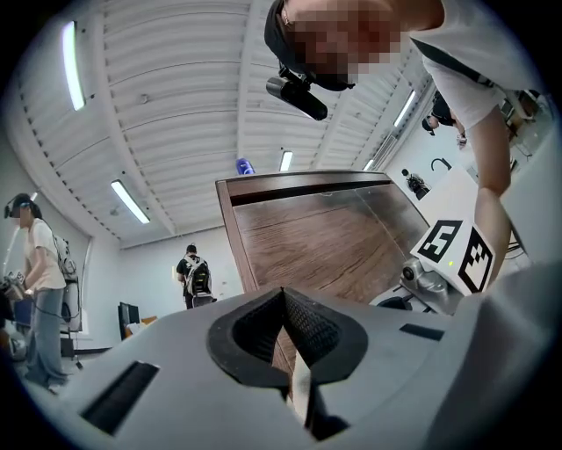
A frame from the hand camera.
What's the camera depth reading for the cabinet door @ <325, 237>? approximately 0.27 metres
the spot at pixel <200, 157> or the spot at pixel <214, 292> nearer to camera the spot at pixel <200, 157>
Is the spot at pixel <214, 235> less than 5 metres away from where the picture was taken? yes
Which has the larger depth value, the spot at pixel <177, 165> or the spot at pixel <290, 228>? the spot at pixel <177, 165>
Need depth of the spot at pixel <176, 192> from the camera. approximately 2.42 metres
At what distance from the camera does the spot at pixel <221, 290> appear? approximately 2.85 metres
